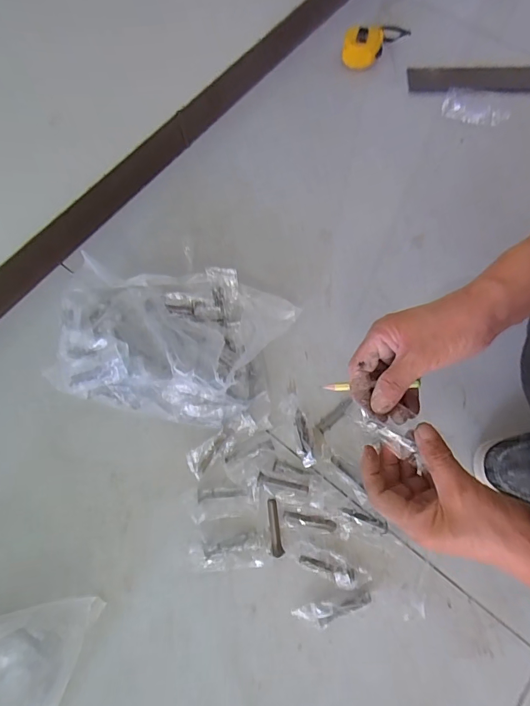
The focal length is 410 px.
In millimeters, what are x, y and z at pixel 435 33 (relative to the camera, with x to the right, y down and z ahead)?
(371, -697, 884)

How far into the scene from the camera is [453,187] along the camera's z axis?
623mm

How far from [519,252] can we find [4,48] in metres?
0.663

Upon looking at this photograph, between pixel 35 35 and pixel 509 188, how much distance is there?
2.260ft

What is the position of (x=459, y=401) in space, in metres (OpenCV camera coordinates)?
(0.246, 0.061, 0.514)

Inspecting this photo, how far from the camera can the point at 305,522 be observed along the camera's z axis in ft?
1.510

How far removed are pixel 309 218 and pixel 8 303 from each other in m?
0.463

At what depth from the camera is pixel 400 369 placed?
34.4 centimetres

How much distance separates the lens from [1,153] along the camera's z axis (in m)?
0.713

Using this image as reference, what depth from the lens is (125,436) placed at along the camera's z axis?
51.0 centimetres

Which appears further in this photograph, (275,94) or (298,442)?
(275,94)

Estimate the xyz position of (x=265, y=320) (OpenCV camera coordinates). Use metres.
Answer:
(0.000, -0.042, 0.528)

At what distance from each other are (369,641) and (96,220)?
651mm

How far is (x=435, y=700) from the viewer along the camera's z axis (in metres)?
0.410

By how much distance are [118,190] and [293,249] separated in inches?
11.20

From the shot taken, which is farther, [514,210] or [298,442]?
[514,210]

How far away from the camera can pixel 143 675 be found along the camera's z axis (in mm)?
422

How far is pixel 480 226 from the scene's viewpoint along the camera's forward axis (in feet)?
1.949

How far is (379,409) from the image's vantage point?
0.360m

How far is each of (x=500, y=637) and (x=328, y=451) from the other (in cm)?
25.6

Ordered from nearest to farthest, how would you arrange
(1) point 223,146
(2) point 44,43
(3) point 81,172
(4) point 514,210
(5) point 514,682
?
(5) point 514,682 → (2) point 44,43 → (4) point 514,210 → (1) point 223,146 → (3) point 81,172

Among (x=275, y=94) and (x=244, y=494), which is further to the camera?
(x=275, y=94)

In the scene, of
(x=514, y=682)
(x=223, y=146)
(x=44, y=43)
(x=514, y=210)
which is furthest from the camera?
(x=223, y=146)
